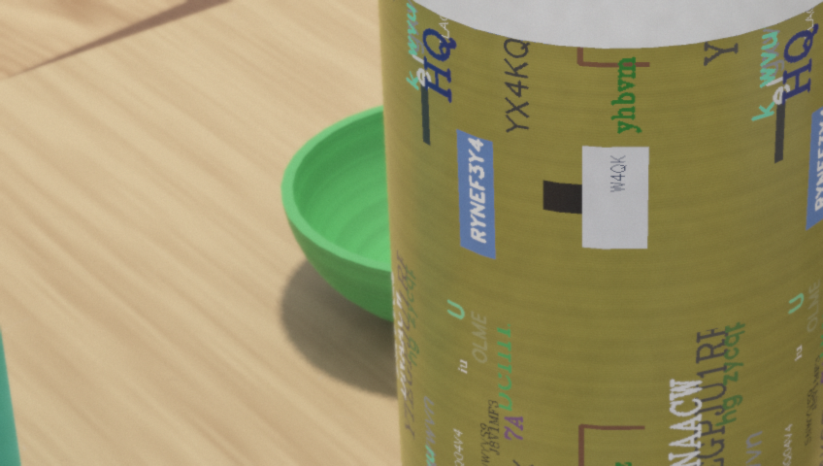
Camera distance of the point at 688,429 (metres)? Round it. about 0.46 meters
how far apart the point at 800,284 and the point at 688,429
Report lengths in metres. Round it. about 0.03 meters
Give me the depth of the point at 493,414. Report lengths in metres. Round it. about 0.47 meters
